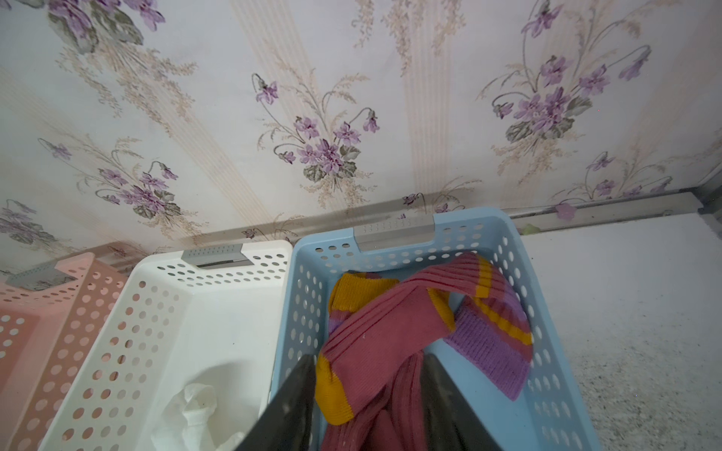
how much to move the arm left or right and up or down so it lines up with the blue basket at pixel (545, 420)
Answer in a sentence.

The sideways and vertical offset from the gripper's axis to the blue basket at pixel (545, 420) is 13.8cm right and 12.4cm down.

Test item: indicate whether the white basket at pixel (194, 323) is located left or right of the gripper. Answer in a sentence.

For alignment with the white basket at pixel (194, 323), the direction of travel is left.

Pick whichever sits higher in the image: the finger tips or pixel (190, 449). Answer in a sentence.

The finger tips are higher in the image.

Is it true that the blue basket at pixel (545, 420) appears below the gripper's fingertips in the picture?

Yes.

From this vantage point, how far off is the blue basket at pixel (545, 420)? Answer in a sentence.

Relative to the camera, the blue basket at pixel (545, 420) sits at a depth of 19.3cm.

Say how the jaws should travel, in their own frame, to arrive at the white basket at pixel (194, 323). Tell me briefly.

Move the gripper 23.0cm left, 17.5cm down and 18.4cm forward.

